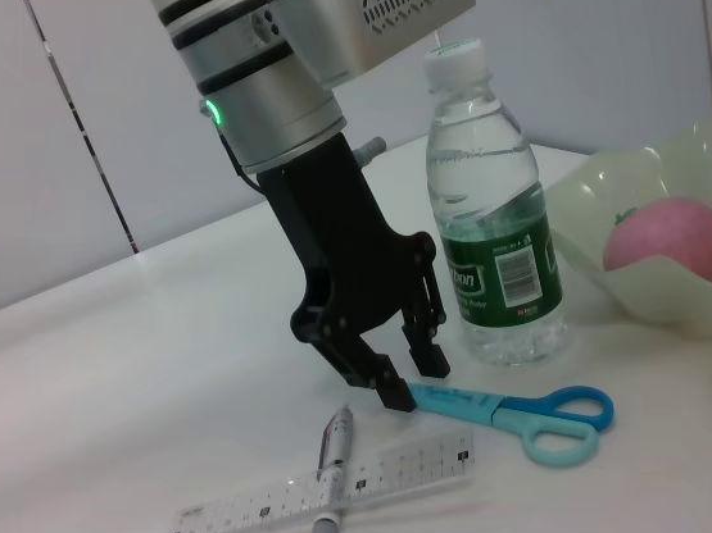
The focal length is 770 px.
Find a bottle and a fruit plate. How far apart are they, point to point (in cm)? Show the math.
Bottle: at (485, 188), depth ≈ 38.9 cm
Fruit plate: at (710, 163), depth ≈ 52.4 cm
Difference in the image plane ≈ 17.2 cm
Depth difference = 52.4 - 38.9 = 13.5 cm
Total distance = √(difference in the image plane² + depth difference²) = √(17.2² + 13.5²) = 21.9 cm
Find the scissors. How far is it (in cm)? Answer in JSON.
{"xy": [525, 417], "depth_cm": 39.0}
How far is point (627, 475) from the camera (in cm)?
34.1
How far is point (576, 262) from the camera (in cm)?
45.1
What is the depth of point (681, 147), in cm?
53.3
